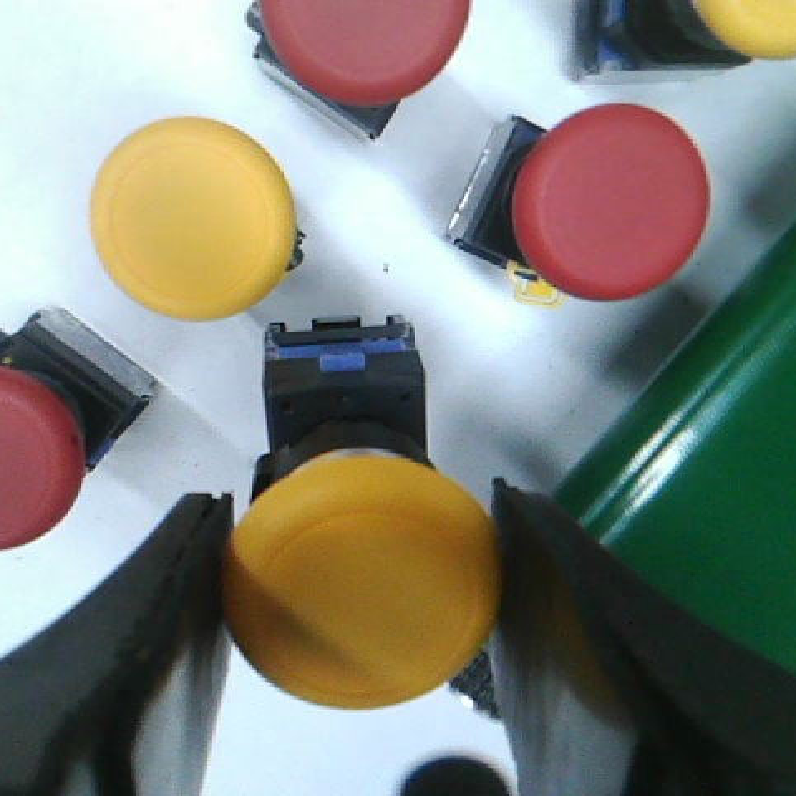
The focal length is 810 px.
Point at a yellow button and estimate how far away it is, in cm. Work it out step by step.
Position in the image: (193, 203)
Opposite edges: (92, 218), (294, 218)
Span in pixels = 294 - 92 = 202 px
Physical span ≈ 3.8 cm
Distance from the camera = focal length * physical span / span in pixels = 810 * 3.8 / 202 = 15.2 cm
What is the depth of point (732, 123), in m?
0.230
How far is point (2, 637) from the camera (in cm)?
24.8
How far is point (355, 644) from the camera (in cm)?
11.2
